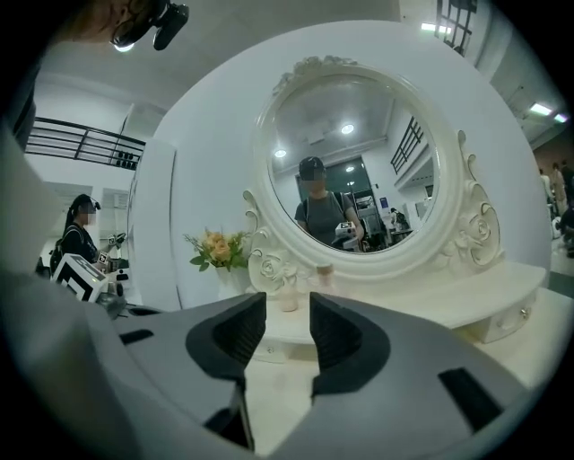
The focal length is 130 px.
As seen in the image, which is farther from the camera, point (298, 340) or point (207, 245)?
point (207, 245)

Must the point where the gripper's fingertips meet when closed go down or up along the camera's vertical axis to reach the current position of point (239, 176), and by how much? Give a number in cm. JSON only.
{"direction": "up", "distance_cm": 22.9}

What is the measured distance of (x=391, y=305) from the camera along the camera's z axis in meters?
0.19

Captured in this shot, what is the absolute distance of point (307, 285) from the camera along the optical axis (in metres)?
0.30

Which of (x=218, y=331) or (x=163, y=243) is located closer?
(x=218, y=331)

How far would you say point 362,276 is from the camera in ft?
0.78

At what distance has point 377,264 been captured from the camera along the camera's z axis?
228 millimetres

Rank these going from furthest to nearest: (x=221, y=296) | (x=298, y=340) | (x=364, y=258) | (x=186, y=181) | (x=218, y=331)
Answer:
1. (x=186, y=181)
2. (x=221, y=296)
3. (x=364, y=258)
4. (x=298, y=340)
5. (x=218, y=331)

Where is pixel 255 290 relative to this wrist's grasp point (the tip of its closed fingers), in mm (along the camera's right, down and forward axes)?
(-85, 126, 256)

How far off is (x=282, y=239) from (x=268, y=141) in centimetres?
30.3

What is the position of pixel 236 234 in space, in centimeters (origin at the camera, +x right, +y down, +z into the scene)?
(-14.8, 2.0, 37.9)

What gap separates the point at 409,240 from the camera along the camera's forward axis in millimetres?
217

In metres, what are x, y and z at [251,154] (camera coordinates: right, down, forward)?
(-0.109, -0.224, 0.378)

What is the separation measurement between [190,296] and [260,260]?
64.2 cm

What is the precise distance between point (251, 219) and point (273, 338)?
294 mm

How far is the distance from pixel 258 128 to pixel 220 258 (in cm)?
41.5

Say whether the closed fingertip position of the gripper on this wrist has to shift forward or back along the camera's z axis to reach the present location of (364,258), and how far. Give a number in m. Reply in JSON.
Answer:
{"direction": "forward", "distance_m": 0.136}

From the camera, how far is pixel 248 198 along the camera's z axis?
0.38 metres

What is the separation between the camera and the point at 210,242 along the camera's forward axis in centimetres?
34.7

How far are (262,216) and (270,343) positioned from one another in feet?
0.94

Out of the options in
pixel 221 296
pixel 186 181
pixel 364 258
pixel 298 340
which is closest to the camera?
pixel 298 340

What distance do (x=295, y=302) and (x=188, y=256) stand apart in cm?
65.2

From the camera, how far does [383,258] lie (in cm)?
22.6

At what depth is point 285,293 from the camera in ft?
0.91

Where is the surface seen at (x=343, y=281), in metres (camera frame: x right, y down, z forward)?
(0.118, 0.111, 0.260)

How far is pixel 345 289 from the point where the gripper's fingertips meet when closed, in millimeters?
216
